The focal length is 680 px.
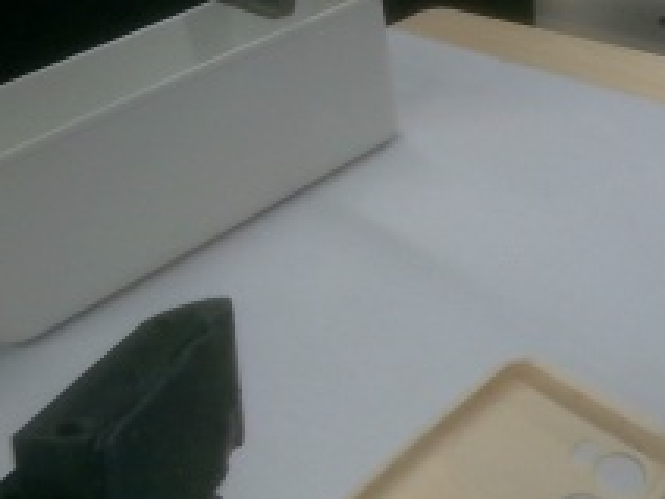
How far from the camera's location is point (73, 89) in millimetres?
423

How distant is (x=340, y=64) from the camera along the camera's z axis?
1.280ft

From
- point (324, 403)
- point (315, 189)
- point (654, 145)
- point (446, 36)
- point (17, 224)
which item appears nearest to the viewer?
point (324, 403)

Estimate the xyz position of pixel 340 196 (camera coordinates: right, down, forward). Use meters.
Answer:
(0.006, -0.031, 0.405)

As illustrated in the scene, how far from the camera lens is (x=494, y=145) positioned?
40.7cm

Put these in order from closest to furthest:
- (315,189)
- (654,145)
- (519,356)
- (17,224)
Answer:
(519,356) < (17,224) < (654,145) < (315,189)

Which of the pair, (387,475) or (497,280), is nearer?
(387,475)

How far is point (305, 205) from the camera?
40.6 cm

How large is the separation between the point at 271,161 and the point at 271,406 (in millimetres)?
155

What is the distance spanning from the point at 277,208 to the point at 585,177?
0.177 m

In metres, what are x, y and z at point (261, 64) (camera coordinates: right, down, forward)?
(-0.034, -0.095, 0.366)

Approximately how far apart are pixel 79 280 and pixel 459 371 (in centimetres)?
20.2

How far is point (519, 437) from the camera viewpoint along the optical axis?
239 millimetres

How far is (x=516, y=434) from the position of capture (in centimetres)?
24.1

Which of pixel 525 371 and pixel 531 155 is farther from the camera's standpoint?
pixel 531 155

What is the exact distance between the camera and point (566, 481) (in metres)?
0.220

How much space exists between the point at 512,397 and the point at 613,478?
5.0cm

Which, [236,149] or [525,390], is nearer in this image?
[525,390]

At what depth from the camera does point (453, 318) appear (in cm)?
30.1

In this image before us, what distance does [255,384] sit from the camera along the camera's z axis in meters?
0.303

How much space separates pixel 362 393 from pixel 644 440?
0.372ft

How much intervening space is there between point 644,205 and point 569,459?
15.9cm

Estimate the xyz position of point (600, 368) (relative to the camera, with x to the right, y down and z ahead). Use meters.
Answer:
(0.106, 0.047, 0.256)
